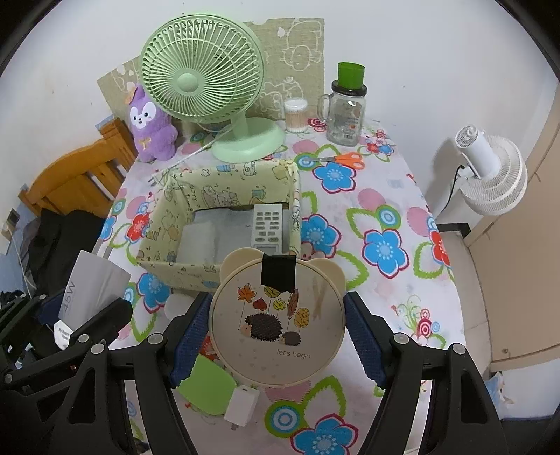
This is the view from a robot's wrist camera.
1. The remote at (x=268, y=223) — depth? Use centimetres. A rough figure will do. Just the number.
31
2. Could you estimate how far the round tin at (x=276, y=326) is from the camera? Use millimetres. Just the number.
104
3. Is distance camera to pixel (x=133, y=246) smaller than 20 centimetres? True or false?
False
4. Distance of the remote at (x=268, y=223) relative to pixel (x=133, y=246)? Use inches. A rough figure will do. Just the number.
11
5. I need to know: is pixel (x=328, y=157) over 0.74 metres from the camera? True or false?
False
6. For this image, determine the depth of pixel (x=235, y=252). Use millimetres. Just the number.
115
